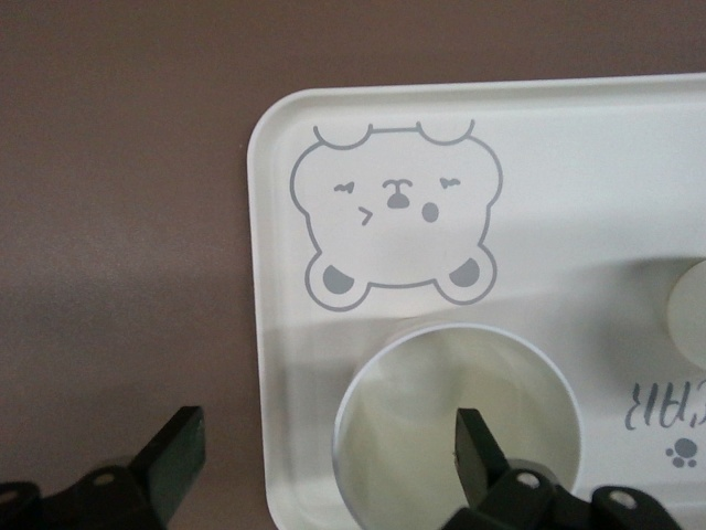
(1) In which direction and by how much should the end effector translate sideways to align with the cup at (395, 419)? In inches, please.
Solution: right: 1.2 in
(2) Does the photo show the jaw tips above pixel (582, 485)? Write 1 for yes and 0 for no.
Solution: 1
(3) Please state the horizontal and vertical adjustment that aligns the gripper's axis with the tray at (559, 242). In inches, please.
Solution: right: 4.4 in; up: 2.8 in
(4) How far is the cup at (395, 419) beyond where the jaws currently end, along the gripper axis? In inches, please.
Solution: 1.7 in
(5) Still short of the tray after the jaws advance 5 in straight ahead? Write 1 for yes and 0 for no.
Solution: 0
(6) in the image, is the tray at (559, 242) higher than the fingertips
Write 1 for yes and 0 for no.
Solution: 1
